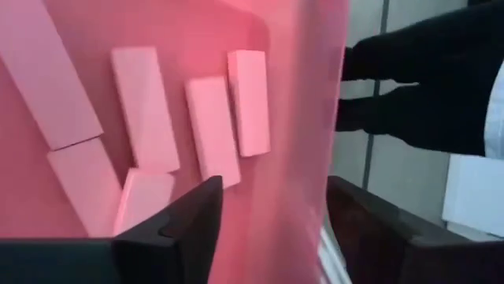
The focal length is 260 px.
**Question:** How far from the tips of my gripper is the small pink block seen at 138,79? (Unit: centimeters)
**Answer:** around 9.9 cm

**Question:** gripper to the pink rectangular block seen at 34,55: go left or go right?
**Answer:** left

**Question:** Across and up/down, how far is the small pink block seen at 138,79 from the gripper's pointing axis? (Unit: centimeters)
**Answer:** 7.5 cm left / 4.1 cm up

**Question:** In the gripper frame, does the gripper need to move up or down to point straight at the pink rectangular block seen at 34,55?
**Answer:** up

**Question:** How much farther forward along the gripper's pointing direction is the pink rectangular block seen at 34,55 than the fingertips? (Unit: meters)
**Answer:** around 0.035 m

